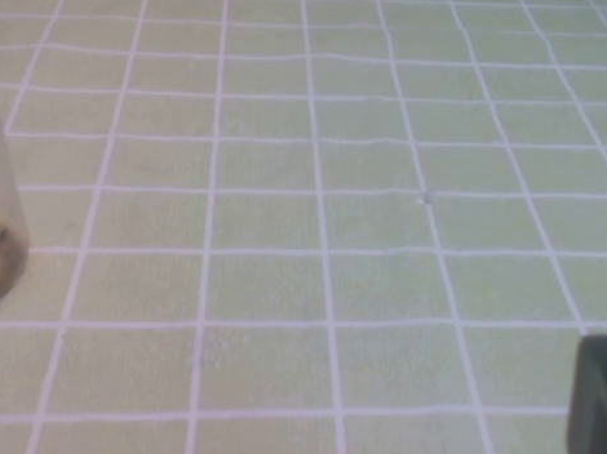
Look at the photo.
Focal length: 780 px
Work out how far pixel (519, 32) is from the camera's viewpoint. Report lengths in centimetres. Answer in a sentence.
Relative to the camera, pixel (519, 32) sits at a depth of 47.6 centimetres.

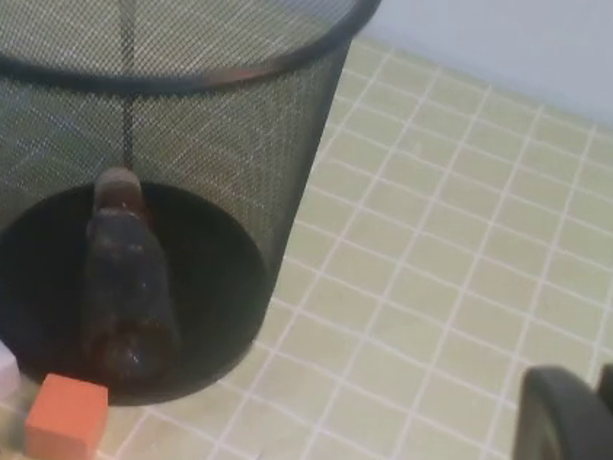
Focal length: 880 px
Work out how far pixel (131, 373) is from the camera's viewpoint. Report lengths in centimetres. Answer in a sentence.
Relative to the camera, pixel (131, 373) sits at a depth of 46.9 centimetres.

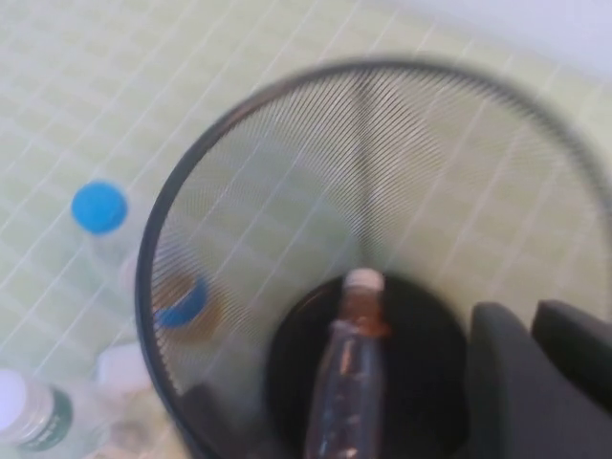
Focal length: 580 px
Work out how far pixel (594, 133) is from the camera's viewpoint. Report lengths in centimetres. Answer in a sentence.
Relative to the camera, pixel (594, 133) sits at a depth of 60.1 centimetres.

